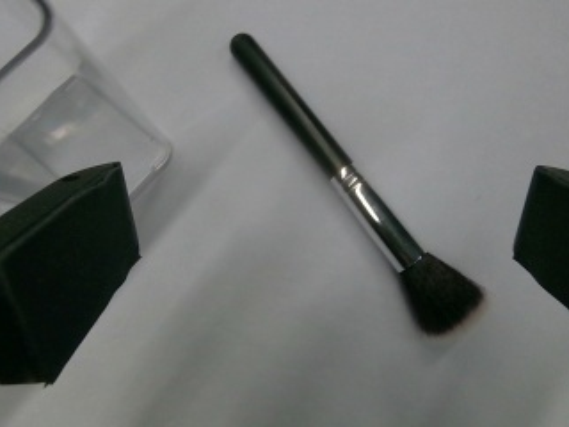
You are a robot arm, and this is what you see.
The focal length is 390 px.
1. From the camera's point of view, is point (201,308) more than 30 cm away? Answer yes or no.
No
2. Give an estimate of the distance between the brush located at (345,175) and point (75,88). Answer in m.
Approximately 0.123 m.
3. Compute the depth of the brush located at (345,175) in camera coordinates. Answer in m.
0.162 m, roughly.
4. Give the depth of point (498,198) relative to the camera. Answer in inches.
The depth is 6.3 in.
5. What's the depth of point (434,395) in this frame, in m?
Looks like 0.148 m.
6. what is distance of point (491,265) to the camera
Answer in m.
Somewhere near 0.156 m.
